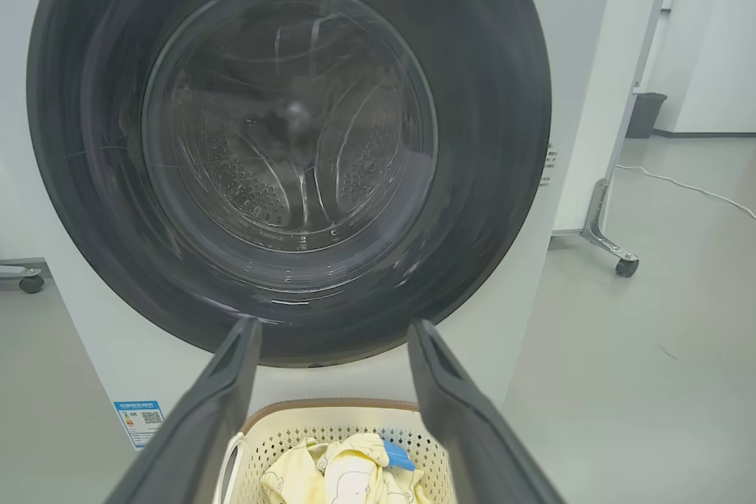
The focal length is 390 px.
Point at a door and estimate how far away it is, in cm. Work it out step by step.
Position in the image: (90, 197)
Edges: (44, 183), (537, 183)
Apparent size = 537 - 44 = 493 px
Physical size: about 46.9 cm
Depth = focal length * physical size / apparent size = 390 * 46.9 / 493 = 37.1 cm
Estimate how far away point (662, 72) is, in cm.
283.8
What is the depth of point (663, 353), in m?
0.780
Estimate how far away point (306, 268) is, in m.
0.475
